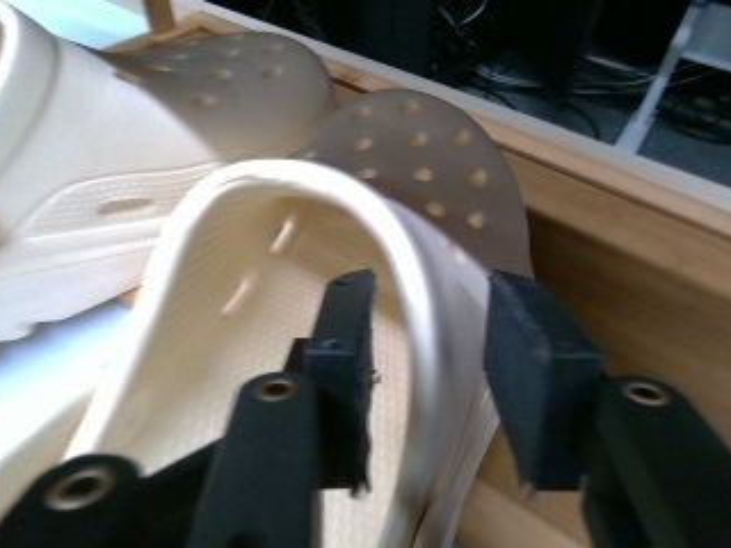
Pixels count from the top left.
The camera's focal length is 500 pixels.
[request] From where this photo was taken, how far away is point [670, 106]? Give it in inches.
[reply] 69.6 inches
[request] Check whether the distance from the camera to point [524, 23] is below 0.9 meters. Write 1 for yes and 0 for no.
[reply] 0
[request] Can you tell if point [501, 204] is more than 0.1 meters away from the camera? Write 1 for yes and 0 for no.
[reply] 1
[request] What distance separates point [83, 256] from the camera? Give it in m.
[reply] 0.189 meters
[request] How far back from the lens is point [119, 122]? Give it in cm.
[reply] 17.5 centimeters
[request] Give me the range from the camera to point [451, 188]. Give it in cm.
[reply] 16.8 centimeters
